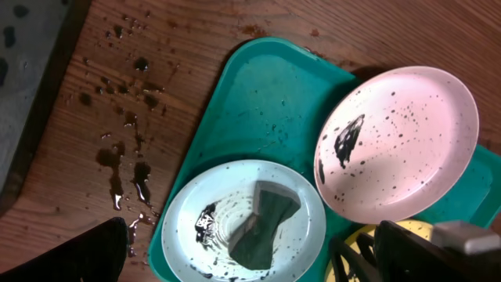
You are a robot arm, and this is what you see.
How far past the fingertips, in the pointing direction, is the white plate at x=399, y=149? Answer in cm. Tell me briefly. Estimated 19.3 centimetres.
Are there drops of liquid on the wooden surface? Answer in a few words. Yes, several dark drops and splashes
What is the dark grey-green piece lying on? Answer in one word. Plate
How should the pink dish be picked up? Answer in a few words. Grip it gently by the rim
